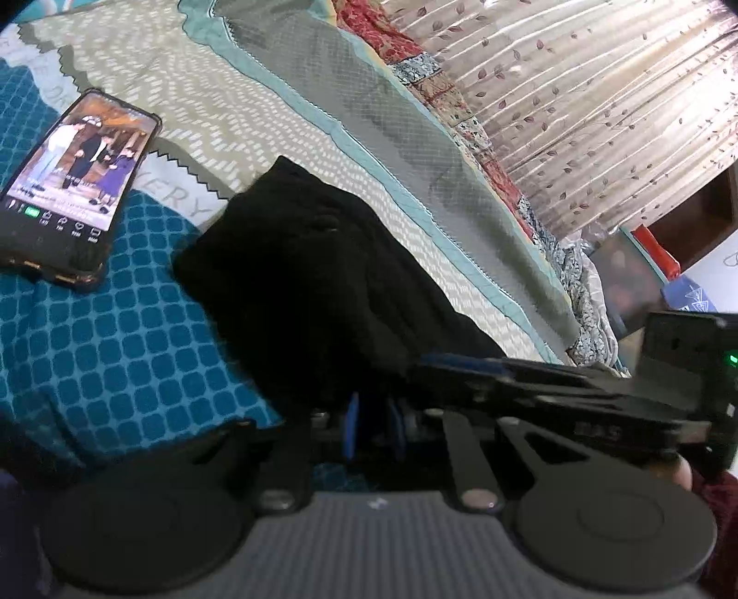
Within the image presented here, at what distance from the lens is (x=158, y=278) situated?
0.141 metres

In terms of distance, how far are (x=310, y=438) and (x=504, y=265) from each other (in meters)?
0.768

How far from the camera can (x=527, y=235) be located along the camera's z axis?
91.3 centimetres

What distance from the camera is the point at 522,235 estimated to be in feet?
2.648

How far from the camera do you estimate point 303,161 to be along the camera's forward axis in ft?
1.059

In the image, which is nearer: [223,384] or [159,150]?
[223,384]

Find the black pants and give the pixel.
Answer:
[314, 286]

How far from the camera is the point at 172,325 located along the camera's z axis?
13.5 cm

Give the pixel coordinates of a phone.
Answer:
(79, 184)

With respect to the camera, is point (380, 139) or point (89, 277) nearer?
point (89, 277)

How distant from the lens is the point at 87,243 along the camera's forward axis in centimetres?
11.4

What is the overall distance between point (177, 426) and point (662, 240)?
2060mm

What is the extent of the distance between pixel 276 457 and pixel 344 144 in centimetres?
47.3

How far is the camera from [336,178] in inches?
14.16

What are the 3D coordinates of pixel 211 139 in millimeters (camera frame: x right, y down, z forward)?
(-132, -142, 225)

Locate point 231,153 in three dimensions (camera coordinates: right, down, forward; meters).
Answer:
(-0.115, -0.130, 0.233)

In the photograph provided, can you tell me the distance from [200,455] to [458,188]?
2.322 ft

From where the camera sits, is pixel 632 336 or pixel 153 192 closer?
pixel 153 192

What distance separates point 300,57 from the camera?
47.5 centimetres
